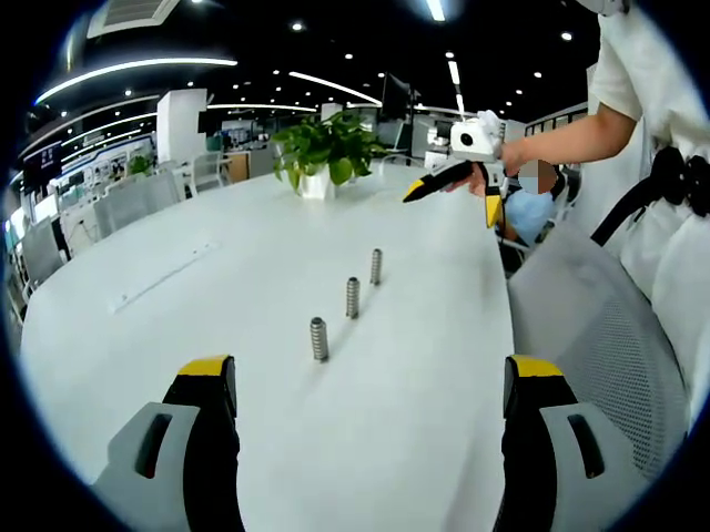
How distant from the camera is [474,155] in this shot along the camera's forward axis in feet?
1.057

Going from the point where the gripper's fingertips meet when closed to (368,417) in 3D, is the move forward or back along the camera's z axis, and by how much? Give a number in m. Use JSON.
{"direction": "forward", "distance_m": 0.065}

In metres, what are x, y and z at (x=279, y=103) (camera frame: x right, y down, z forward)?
(-2.421, -4.344, 5.167)

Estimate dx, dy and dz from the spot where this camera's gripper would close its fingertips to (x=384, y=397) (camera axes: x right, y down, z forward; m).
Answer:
(0.014, 0.075, 0.085)

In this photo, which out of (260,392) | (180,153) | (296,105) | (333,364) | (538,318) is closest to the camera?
(260,392)

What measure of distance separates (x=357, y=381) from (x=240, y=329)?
0.160 m

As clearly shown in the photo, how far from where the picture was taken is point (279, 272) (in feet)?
1.239

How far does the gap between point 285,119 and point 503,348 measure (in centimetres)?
728.0

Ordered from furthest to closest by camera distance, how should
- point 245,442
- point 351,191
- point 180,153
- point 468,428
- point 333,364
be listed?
point 180,153 → point 351,191 → point 333,364 → point 468,428 → point 245,442

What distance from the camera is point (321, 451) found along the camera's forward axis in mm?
146

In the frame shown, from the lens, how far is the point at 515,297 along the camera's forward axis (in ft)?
1.138

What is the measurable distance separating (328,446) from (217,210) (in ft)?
2.504

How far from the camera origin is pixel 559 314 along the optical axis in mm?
237

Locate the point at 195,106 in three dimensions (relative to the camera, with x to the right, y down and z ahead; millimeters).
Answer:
(-3992, -3586, 3523)

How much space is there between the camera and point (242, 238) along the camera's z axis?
48.0 cm

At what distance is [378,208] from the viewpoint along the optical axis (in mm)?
704

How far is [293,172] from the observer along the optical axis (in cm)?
71.1

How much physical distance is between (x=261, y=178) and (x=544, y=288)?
4.114 feet

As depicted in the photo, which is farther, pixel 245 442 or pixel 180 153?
pixel 180 153

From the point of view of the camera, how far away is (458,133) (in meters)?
0.313

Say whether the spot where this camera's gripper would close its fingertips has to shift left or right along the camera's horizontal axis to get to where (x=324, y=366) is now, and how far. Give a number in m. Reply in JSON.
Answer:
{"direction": "left", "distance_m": 0.048}

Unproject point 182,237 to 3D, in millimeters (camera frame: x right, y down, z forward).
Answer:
(-475, -57, 472)

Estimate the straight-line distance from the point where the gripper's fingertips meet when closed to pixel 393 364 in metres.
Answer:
0.136

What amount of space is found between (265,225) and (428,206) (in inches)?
20.81

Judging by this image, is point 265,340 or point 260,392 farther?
point 265,340

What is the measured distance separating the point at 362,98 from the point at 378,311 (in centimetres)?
673.0

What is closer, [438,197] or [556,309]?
[556,309]
